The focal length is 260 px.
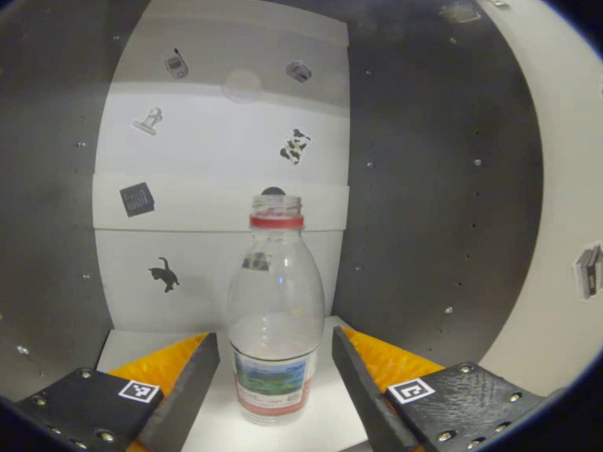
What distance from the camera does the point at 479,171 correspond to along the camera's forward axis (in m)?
0.188

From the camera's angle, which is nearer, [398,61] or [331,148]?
[398,61]

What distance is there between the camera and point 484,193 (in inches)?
7.28

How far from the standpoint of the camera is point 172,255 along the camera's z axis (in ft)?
0.996

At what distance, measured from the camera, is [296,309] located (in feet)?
0.471

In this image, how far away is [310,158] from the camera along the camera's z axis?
0.361 metres

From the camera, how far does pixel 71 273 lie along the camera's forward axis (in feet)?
0.567

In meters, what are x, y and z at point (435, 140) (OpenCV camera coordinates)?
(0.150, -0.102, 0.231)

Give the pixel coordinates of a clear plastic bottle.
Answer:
[276, 315]

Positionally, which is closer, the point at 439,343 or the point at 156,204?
the point at 439,343

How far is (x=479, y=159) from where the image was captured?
186 mm

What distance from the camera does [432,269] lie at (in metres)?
0.245

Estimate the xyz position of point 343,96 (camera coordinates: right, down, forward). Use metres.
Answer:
(0.078, -0.245, 0.366)

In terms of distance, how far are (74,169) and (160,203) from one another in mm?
127

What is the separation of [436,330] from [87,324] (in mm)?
396

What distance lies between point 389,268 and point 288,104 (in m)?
0.299

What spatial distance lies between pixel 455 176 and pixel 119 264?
422 mm

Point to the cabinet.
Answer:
[277, 432]

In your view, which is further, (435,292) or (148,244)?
(148,244)
